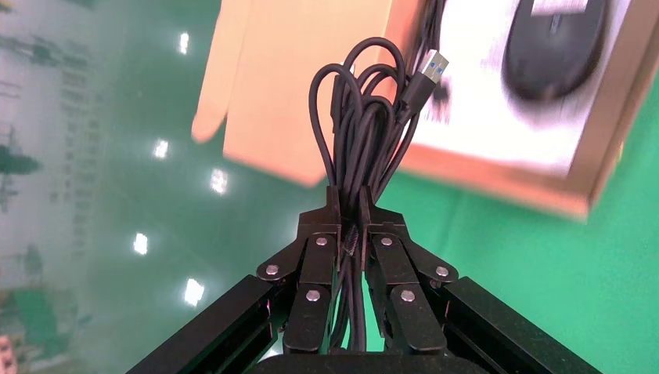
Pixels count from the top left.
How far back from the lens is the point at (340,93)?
0.162 m or so.

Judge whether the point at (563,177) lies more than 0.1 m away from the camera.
Yes

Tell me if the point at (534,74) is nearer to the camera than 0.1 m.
No

